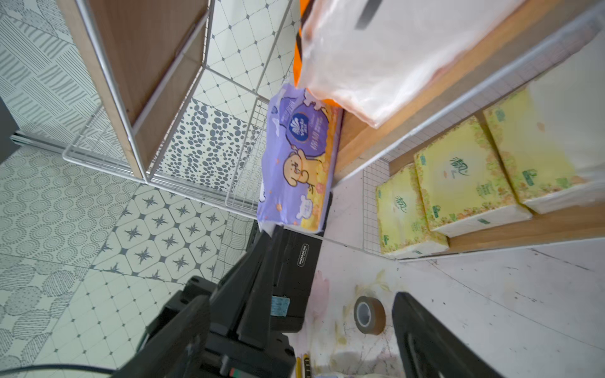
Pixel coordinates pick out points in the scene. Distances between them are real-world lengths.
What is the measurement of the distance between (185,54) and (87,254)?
71.7 centimetres

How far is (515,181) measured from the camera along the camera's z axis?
0.218m

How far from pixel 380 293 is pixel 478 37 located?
0.410 m

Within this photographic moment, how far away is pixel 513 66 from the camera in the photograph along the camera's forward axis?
0.084 m

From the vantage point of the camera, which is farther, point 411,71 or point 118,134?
point 118,134

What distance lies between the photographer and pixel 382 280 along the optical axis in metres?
0.405

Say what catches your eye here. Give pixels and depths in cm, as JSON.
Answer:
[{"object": "brown tape roll", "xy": [369, 315], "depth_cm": 38.0}]

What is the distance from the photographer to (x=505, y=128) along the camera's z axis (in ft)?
0.784

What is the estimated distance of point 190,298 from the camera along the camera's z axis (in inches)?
6.59

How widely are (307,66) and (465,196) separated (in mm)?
258

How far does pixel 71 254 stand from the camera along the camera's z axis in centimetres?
60.8

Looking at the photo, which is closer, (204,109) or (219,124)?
(204,109)

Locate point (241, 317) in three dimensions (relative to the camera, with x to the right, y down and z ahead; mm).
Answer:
(-40, 85, 145)

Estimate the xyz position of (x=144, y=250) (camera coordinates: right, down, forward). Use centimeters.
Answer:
(-51.1, 20.1, 69.7)

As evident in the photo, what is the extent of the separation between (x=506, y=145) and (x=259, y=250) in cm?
28.4

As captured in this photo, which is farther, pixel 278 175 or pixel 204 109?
pixel 204 109

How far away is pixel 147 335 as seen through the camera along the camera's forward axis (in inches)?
5.23

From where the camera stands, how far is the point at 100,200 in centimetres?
70.8
